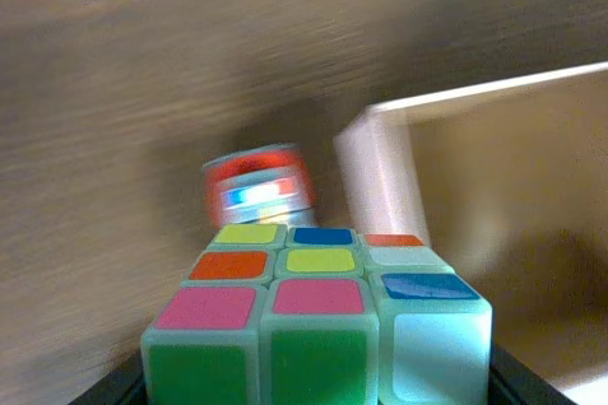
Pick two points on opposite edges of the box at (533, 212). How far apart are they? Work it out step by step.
True span ≈ 18.6 cm
Opposite edges: (501, 80), (575, 383)
Span in pixels = sqrt((575 - 501)^2 + (383 - 80)^2) = 312 px
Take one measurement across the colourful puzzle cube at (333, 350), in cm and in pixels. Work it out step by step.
True span ≈ 1.8 cm
Opposite edges: (260, 350), (376, 350)
Span in pixels = 376 - 260 = 116 px
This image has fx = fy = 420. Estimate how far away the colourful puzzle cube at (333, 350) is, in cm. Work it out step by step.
Distance = focal length * true span / span in pixels = 420 * 1.8 / 116 = 6.5 cm
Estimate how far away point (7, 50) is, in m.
0.297
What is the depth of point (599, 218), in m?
0.316
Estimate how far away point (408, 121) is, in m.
0.340
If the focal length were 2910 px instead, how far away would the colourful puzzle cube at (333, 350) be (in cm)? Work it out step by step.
Distance = focal length * true span / span in pixels = 2910 * 1.8 / 116 = 45.2 cm
